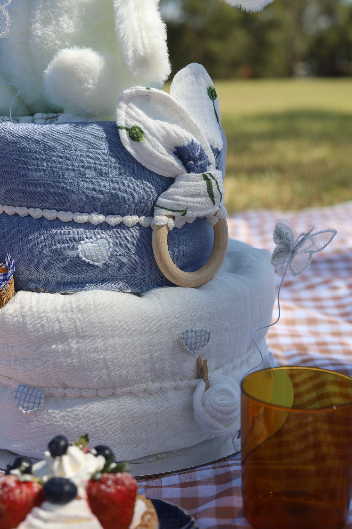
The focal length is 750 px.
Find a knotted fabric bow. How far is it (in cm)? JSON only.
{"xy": [178, 144], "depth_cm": 60.8}
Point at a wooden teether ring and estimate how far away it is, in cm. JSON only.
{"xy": [198, 273], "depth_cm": 63.8}
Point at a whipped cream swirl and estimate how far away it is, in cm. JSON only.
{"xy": [70, 466], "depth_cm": 45.3}
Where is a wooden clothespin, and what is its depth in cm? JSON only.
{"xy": [202, 371], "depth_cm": 62.2}
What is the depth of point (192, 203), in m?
0.609
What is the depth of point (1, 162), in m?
0.601
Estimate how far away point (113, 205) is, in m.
0.602
